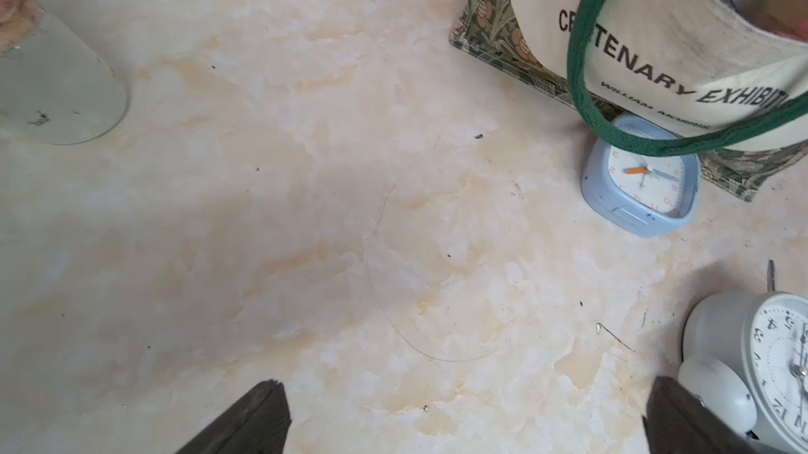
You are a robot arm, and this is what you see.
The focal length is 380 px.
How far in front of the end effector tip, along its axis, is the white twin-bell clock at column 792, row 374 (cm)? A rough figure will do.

12

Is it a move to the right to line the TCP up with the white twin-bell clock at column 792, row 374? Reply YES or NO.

YES

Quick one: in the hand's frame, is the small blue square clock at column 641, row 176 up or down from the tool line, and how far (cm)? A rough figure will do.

down 5

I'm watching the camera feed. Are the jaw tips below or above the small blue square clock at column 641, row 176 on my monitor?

below

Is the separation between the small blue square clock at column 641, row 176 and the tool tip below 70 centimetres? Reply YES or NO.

YES

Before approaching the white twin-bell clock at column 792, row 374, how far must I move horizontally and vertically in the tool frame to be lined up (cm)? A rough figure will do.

right 24 and down 15

